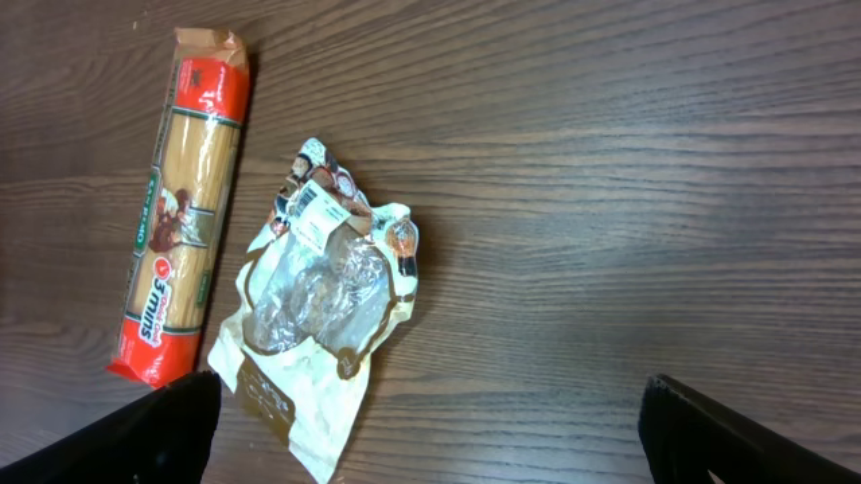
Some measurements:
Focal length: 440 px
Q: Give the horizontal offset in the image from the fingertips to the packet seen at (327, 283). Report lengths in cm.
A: left 7.0
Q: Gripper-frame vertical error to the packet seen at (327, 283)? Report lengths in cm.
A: down 8.2
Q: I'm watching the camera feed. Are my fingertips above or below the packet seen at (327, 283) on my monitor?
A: below
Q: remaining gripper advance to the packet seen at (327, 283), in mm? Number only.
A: 191
